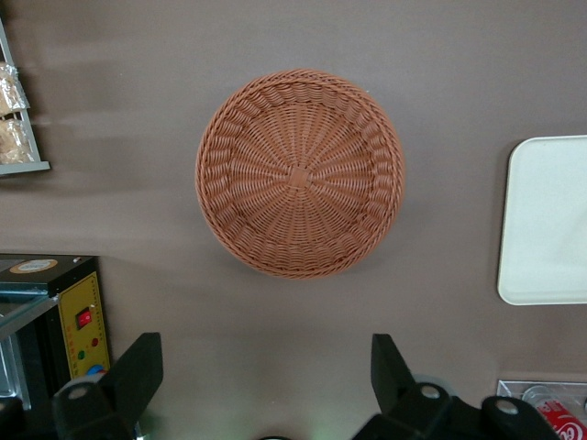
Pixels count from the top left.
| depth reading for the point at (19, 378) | 500 mm. |
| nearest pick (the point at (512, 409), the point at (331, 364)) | The point at (512, 409). |
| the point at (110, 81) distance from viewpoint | 533 mm. |
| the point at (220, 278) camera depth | 602 mm. |
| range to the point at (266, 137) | 527 mm. |
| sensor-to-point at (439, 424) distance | 92 mm. |
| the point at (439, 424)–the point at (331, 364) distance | 574 mm. |
